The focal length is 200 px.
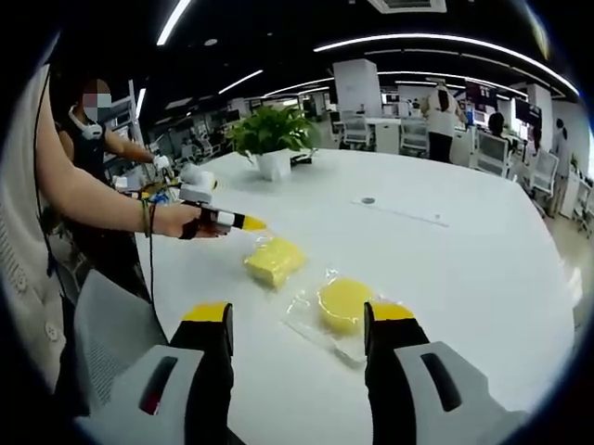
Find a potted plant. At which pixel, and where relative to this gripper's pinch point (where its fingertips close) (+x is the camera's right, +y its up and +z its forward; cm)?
(269, 134), offset (-12.3, 38.2, 57.8)

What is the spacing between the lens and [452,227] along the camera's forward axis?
0.375 meters

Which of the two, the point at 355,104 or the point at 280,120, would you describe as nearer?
the point at 280,120

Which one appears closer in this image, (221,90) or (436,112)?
(436,112)

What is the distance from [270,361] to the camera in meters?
0.219

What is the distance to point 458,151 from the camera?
6.417 ft

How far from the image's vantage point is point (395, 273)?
0.314 m

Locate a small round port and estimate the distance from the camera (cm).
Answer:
[368, 199], 56.2 cm

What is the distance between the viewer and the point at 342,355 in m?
0.212

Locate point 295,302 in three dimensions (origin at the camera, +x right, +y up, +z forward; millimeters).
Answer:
(-5, -139, 305)

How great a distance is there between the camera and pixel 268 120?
2.278 ft

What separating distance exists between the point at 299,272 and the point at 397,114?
558.7 cm

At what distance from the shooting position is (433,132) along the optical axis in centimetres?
191.4

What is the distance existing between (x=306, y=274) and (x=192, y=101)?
20.931ft

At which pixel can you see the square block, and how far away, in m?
(274, 260), 0.346 m

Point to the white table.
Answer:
(464, 269)

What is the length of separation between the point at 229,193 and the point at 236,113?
5558mm

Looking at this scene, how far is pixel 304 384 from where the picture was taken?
18.3 centimetres

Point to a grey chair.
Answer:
(107, 324)

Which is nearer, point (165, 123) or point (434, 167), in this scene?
point (434, 167)

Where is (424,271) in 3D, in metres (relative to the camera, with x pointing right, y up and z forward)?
(0.234, -0.097, 0.299)

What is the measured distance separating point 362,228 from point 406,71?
6.421 m
